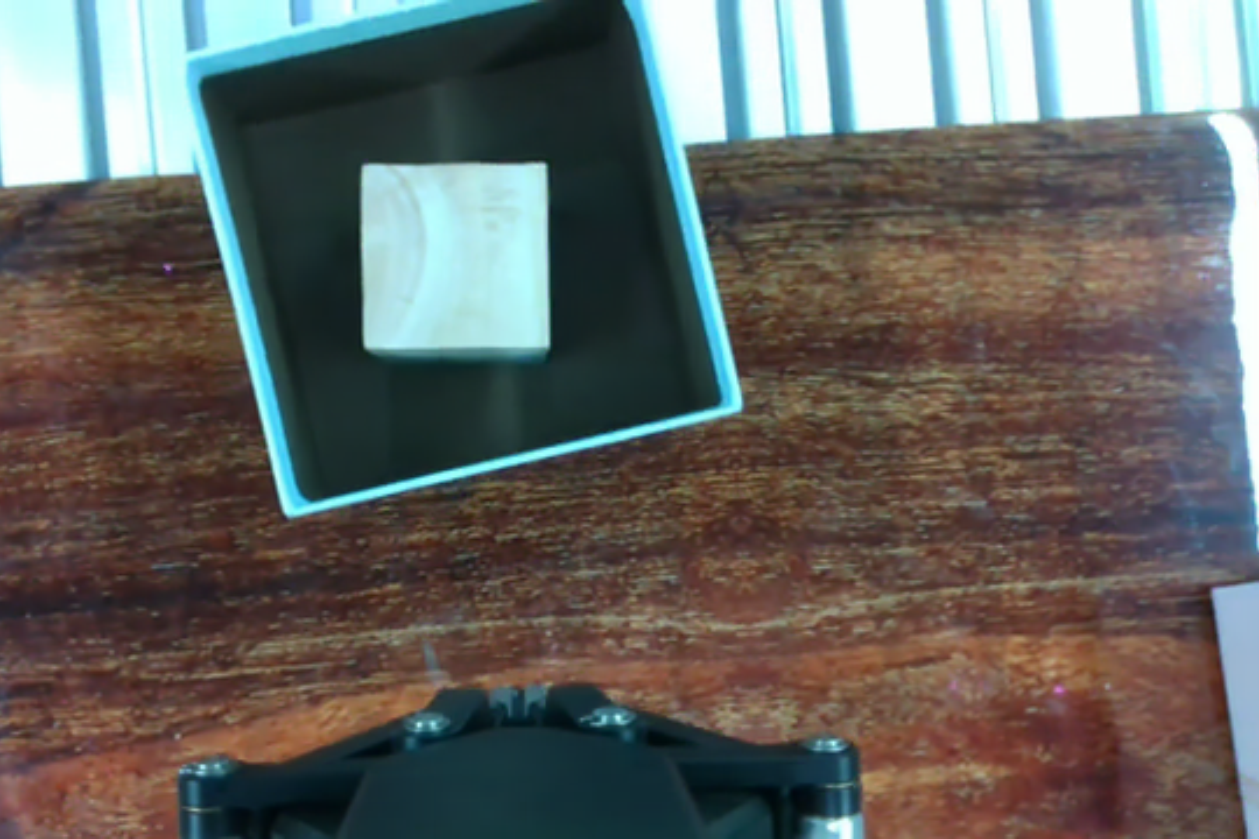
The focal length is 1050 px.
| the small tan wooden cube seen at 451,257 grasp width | 6.0 centimeters. |
